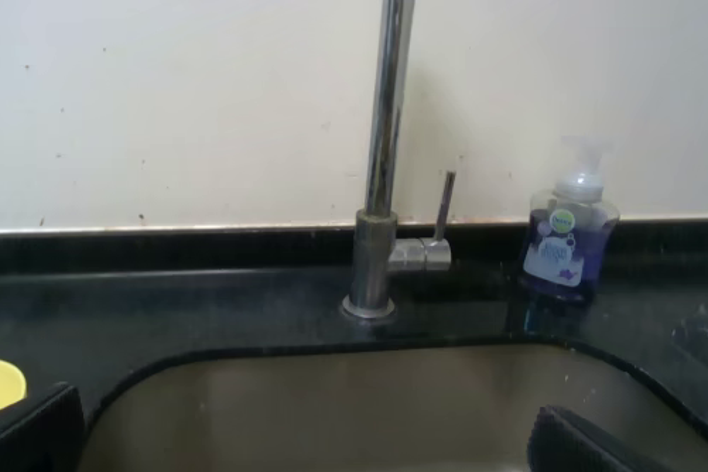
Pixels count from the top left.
If someone wants to set a spoon beside the faucet on the side opposite the gripper, which side, right or left, in the camera's view should they use?
right
If a box is put right beside the faucet on its left-hand side in the picture, is it horizontally closer to the soap bottle located at (573, 218) than the faucet is?
no
Would a small rightward step of the gripper, as seen by the wrist camera, shrink its side-to-side gap to the soap bottle located at (573, 218)?
yes
